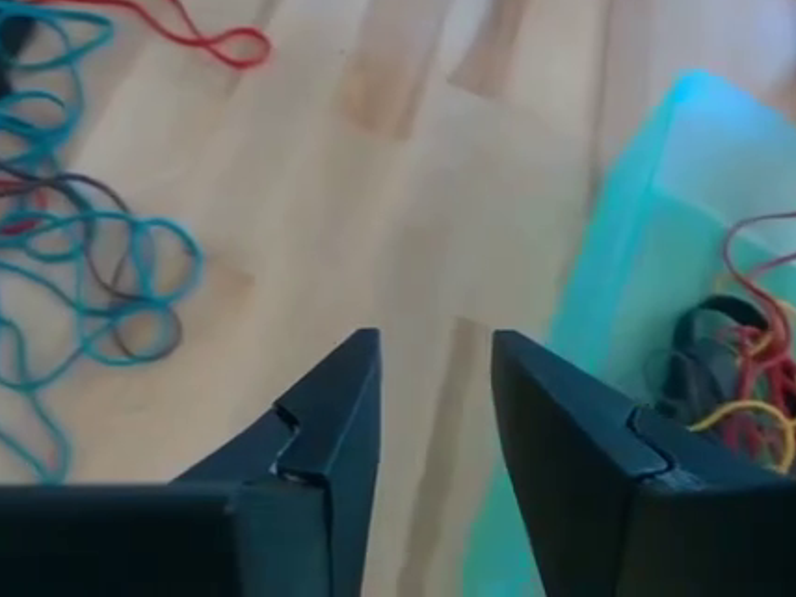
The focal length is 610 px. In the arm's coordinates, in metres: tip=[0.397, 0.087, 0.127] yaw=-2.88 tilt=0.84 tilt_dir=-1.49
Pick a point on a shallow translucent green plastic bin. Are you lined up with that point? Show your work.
Shallow translucent green plastic bin: pixel (720, 162)
Going straight down, the gripper lands at: (348, 467)
Error right in the image ~ 0.181 m
Error up in the image ~ 0.148 m
Image right, in the arm's axes = (cos(yaw), sin(yaw)) = (cos(-2.88), sin(-2.88)) = (-0.966, -0.259)
Image up, in the arm's axes = (-sin(yaw), cos(yaw)) = (0.259, -0.966)
Move = error right * image right + error up * image up = 0.181 * (-0.966, -0.259) + 0.148 * (0.259, -0.966) = (-0.137, -0.190) m
Goal = tip + move = (0.397, 0.087) + (-0.137, -0.190) = (0.260, -0.103) m
Length of the move = sqrt((-0.137)**2 + (-0.190)**2) = 0.234 m
Lined up (within 0.02 m)? 0.234 >= 0.02, so no
